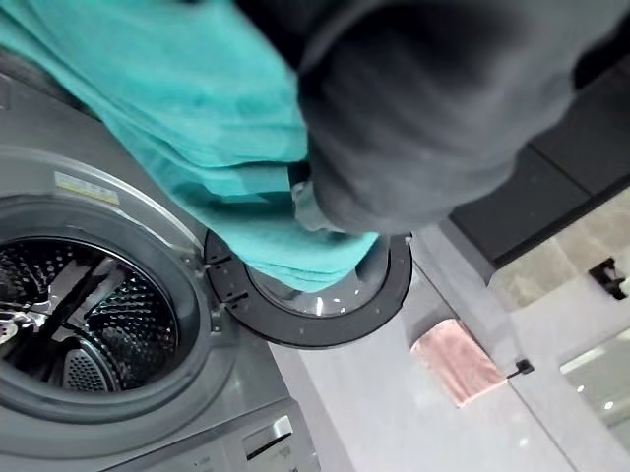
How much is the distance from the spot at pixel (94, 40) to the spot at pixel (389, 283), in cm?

56.8 cm

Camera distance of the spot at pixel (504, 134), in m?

0.058 m

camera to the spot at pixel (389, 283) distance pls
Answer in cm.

59.4 cm

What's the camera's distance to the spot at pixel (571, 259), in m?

0.872 m

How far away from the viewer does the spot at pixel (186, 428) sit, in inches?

14.6 in

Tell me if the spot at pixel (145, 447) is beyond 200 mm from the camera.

yes

